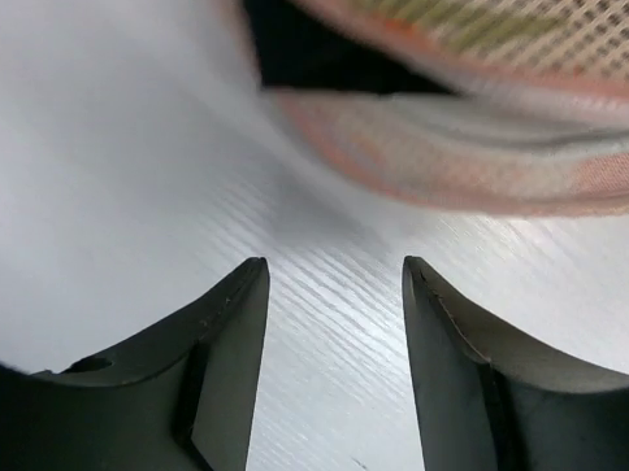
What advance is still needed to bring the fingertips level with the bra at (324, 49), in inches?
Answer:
1.4 inches
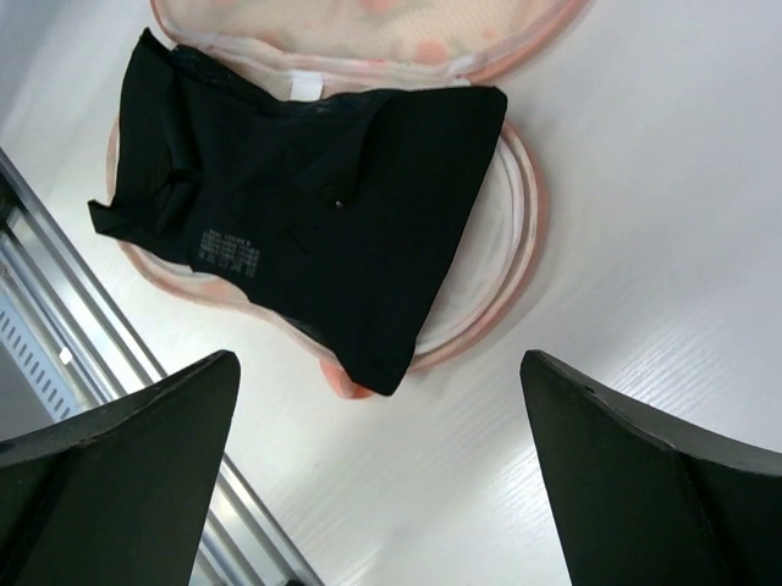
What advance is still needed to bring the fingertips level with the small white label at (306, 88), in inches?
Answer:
8.1 inches
